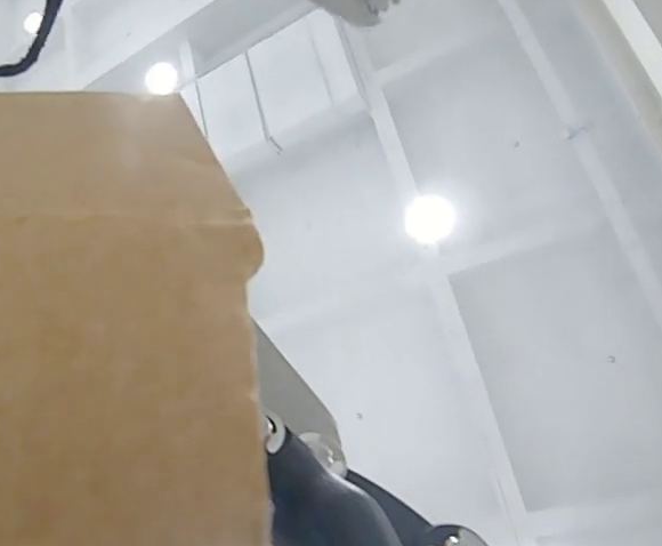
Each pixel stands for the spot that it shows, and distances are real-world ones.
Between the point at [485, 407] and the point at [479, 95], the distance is two hundred fifty-seven centimetres.
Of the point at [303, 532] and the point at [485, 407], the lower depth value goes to the point at [303, 532].
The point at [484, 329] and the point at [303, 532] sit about four hundred eighty-six centimetres from each other.
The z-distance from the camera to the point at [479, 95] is five hundred one centimetres.
